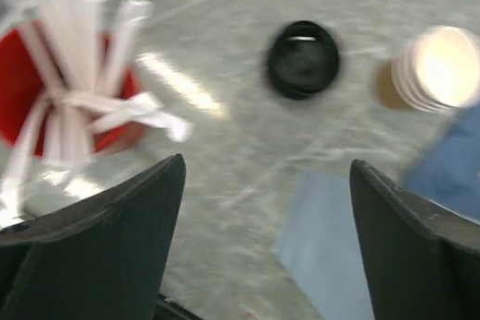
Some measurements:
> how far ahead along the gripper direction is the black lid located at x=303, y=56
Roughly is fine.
around 26cm
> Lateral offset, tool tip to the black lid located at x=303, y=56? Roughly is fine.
3cm right
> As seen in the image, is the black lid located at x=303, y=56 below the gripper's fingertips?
no
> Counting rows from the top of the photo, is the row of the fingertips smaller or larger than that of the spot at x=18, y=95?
larger
